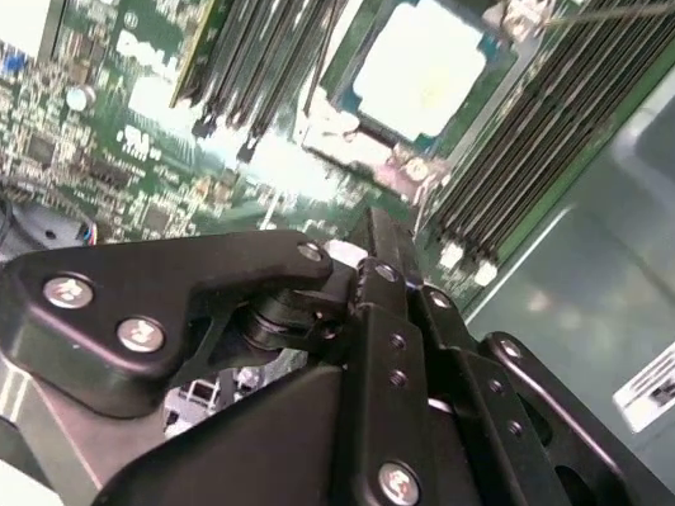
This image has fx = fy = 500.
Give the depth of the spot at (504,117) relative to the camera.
approximately 22.1 cm

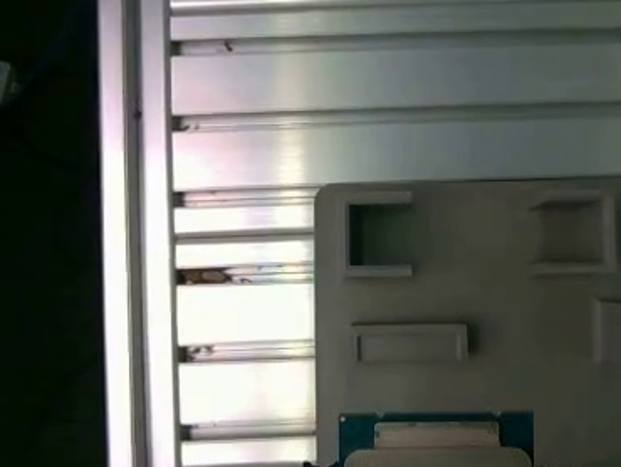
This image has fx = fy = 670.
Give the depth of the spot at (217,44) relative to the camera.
approximately 36.0 cm

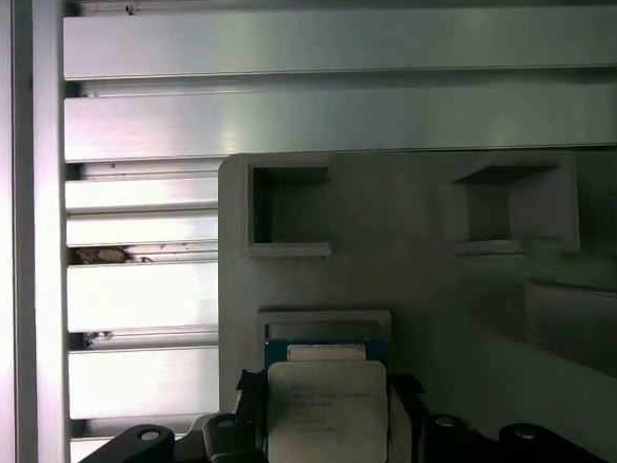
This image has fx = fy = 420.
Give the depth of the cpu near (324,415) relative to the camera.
approximately 14.4 cm

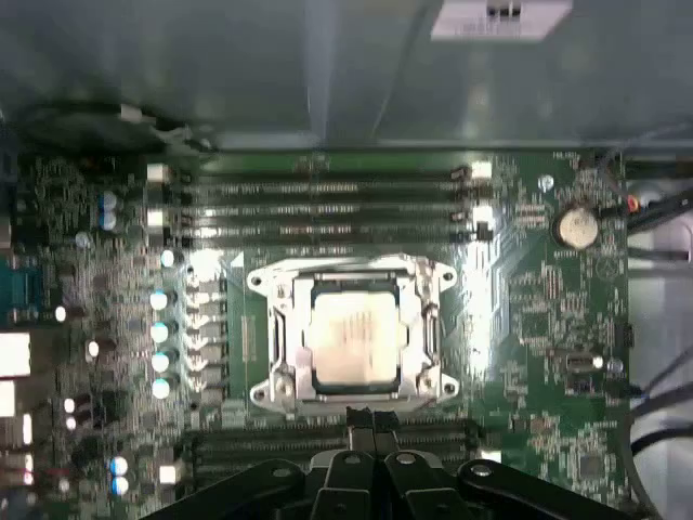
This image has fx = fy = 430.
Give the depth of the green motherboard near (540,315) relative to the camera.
approximately 22.0 cm

